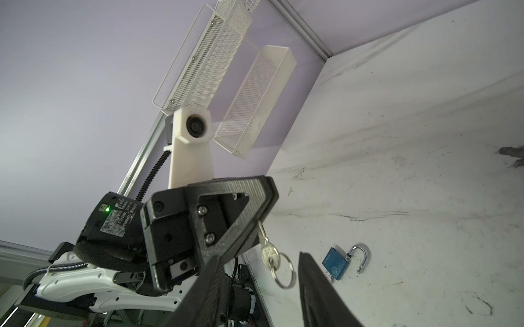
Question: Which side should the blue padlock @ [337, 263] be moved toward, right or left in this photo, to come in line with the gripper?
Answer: Left.

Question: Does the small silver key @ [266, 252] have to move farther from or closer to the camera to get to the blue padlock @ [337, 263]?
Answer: Farther.

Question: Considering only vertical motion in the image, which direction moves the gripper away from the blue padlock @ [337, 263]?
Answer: Up.

